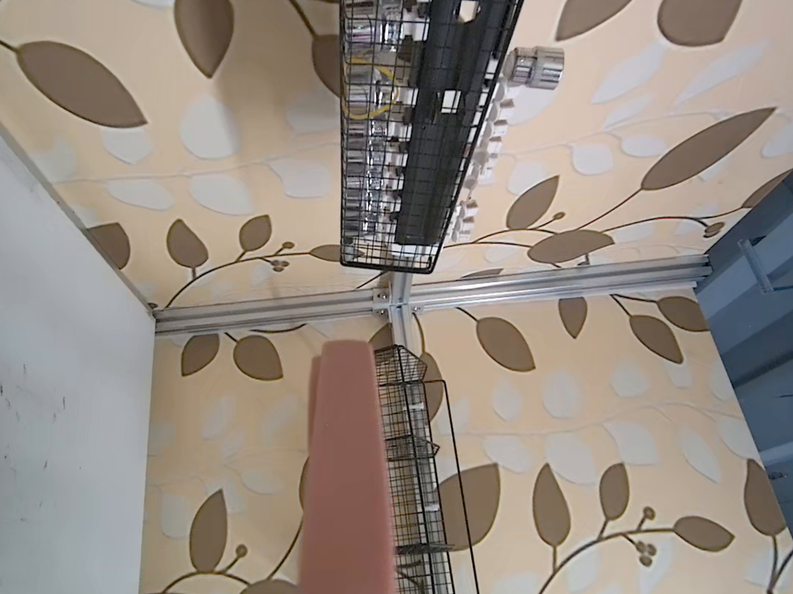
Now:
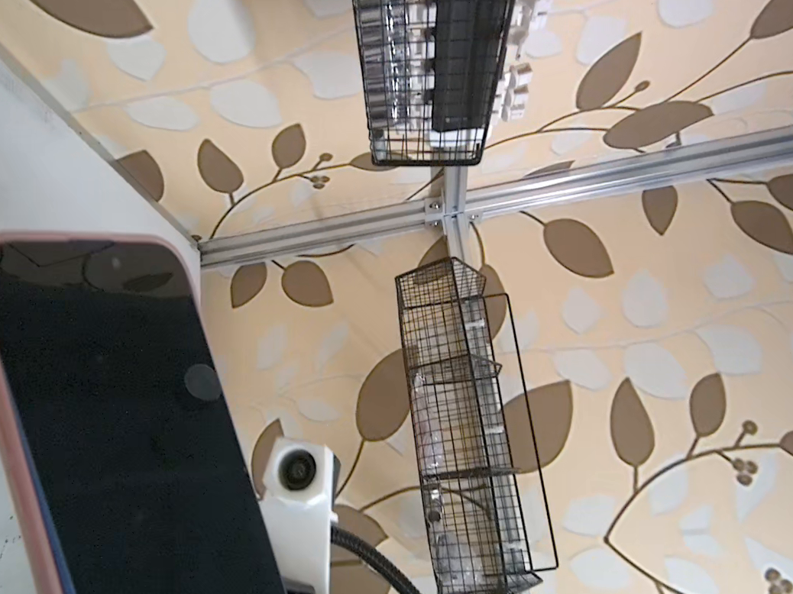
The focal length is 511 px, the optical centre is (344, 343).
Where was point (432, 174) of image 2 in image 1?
[383, 270]
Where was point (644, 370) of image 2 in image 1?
[561, 457]
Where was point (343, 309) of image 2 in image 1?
[291, 384]
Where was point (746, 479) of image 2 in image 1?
[647, 560]
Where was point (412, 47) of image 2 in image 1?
[385, 181]
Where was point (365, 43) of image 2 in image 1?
[347, 174]
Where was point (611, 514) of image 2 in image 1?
[533, 592]
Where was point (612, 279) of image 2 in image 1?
[534, 374]
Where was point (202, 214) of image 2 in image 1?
[162, 284]
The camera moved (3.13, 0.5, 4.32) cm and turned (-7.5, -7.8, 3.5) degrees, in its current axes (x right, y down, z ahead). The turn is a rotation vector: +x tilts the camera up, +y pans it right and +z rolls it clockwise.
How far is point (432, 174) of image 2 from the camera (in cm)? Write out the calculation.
Same point in image 1: (383, 270)
Lens distortion: small, but non-square pixels can throw off triangulation
Depth by eye ≈ 74.6 cm
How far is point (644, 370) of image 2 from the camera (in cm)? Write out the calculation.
Same point in image 1: (561, 457)
Lens distortion: small
Without the rotation = (561, 457) rotated by (7.5, 7.8, -3.5) degrees = (648, 378)
Parallax in y = 378 − 370 = 8 px, too small to triangulate
Depth by eye ≈ 71.0 cm
